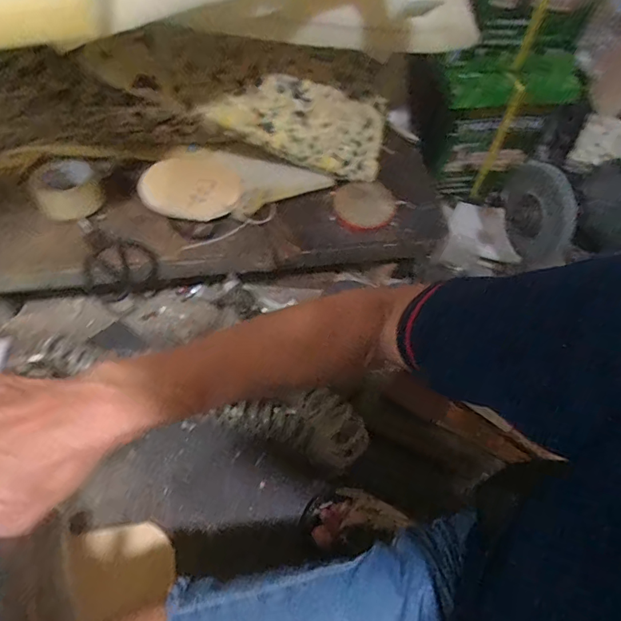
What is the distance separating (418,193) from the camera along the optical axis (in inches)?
34.02

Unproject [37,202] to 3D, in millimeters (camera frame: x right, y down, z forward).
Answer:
(-420, -166, 701)

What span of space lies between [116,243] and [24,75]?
264mm

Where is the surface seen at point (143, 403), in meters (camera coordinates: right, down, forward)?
(-0.104, 0.058, 0.284)

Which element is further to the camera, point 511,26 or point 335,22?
point 511,26

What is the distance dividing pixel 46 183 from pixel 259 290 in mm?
385

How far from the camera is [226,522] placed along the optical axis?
2.239 feet

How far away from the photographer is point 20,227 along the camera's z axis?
2.354 ft

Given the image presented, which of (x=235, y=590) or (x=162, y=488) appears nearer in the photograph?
(x=235, y=590)

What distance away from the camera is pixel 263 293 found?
2.858ft

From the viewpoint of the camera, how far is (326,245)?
744 millimetres

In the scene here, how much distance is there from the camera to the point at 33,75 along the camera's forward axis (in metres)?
0.658

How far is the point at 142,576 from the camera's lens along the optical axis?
2.054ft

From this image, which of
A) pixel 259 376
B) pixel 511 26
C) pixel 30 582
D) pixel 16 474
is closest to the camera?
pixel 16 474

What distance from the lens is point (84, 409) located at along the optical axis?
0.895 ft

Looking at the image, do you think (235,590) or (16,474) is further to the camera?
(235,590)

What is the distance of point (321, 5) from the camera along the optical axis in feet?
1.916

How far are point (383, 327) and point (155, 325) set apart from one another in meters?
0.592

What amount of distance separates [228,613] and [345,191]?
2.024ft

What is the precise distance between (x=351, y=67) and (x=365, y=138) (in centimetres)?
11.4

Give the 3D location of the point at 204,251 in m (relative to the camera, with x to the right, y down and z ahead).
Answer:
(-0.169, -0.095, 0.728)

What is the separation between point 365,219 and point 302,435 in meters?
0.357

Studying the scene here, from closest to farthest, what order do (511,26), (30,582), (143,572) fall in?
(30,582) < (143,572) < (511,26)
